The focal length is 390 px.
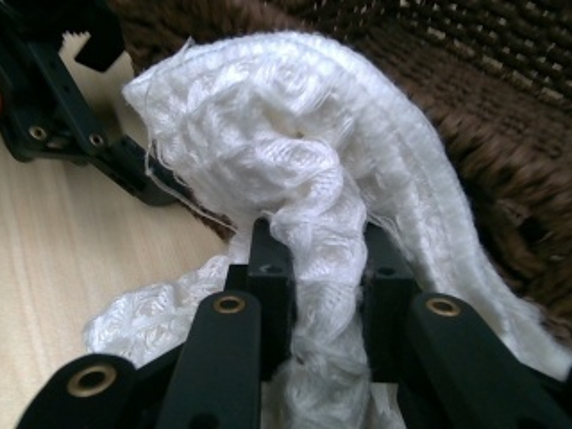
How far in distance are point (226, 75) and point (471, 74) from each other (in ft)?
0.902

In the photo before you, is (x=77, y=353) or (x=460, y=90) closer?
(x=77, y=353)

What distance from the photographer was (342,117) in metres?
0.086

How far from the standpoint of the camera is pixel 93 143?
0.159 m

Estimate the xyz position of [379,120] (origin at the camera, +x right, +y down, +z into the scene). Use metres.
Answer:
(0.020, -0.021, 0.085)

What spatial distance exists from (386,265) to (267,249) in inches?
0.99

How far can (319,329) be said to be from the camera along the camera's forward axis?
77 millimetres

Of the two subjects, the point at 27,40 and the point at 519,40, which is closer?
the point at 27,40

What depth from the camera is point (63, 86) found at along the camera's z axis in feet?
0.512

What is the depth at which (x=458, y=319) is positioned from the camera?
2.61 inches

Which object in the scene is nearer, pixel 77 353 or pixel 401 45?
pixel 77 353

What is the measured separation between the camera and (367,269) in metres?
0.080

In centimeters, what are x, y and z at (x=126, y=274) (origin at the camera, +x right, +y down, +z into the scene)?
(-7.4, 2.8, 17.9)

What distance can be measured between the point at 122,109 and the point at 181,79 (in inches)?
6.86

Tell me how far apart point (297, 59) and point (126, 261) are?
13.6cm

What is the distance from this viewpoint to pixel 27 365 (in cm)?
15.0

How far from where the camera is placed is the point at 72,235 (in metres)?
0.186
